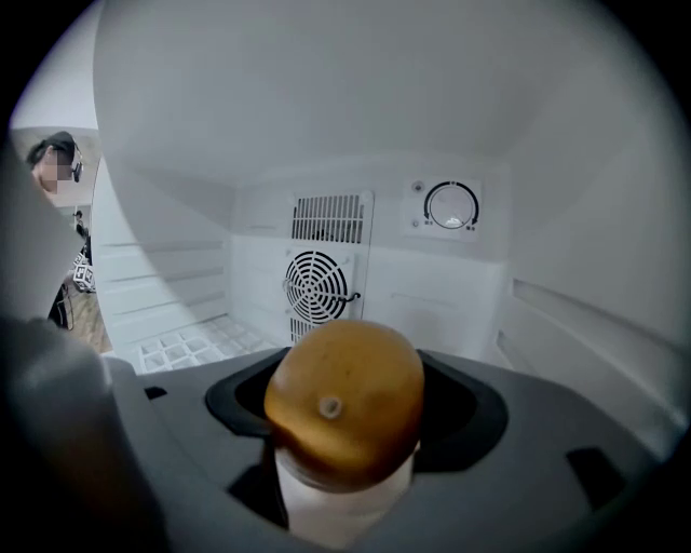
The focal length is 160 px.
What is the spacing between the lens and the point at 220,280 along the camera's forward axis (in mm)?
226

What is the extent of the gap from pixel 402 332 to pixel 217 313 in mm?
282

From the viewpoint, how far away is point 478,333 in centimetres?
11.8

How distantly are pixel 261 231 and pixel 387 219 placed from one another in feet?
0.554

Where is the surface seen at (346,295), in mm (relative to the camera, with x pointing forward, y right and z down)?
(158, -3, 23)

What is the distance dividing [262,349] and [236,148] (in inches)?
8.85

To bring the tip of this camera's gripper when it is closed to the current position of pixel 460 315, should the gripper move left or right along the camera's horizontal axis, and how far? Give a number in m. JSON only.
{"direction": "right", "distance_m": 0.105}

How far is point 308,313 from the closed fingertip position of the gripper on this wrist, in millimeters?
82

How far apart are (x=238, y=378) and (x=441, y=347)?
159mm

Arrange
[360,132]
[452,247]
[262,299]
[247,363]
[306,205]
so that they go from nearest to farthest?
1. [247,363]
2. [360,132]
3. [452,247]
4. [306,205]
5. [262,299]

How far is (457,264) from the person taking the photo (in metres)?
0.122

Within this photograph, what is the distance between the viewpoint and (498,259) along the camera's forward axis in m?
0.107

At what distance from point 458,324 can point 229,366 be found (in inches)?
6.75

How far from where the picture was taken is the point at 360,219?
152 mm

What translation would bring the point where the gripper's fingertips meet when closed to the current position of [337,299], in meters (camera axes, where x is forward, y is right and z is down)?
(0.054, -0.005, -0.025)

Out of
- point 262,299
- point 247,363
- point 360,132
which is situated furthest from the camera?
point 262,299

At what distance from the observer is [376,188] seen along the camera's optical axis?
0.141 m

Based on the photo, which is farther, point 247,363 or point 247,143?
point 247,143

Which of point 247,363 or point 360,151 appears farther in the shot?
point 360,151

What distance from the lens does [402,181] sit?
5.15 inches

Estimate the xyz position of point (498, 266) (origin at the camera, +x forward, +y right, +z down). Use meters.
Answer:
(0.107, 0.123, -0.004)

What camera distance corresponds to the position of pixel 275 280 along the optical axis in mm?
205

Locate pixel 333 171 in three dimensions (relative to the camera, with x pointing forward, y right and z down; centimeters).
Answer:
(15.6, -1.7, -10.6)

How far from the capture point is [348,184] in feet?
0.497

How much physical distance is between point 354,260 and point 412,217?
0.066 m

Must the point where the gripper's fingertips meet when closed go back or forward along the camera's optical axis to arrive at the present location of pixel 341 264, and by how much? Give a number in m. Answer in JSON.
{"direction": "forward", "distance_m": 0.049}
